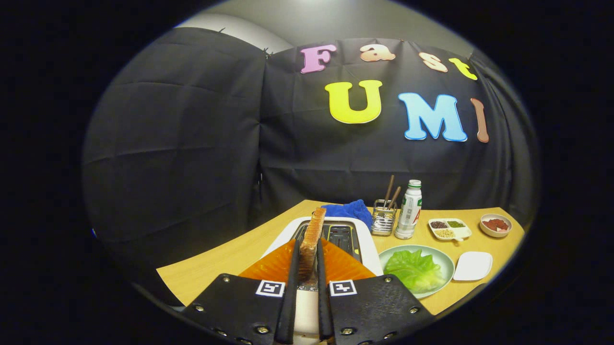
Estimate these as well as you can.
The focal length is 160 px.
range to point column 357, row 120 - 755mm
depth reading for point column 229, row 194 - 847mm
camera distance difference point column 229, row 135 vs point column 213, row 250 - 427mm
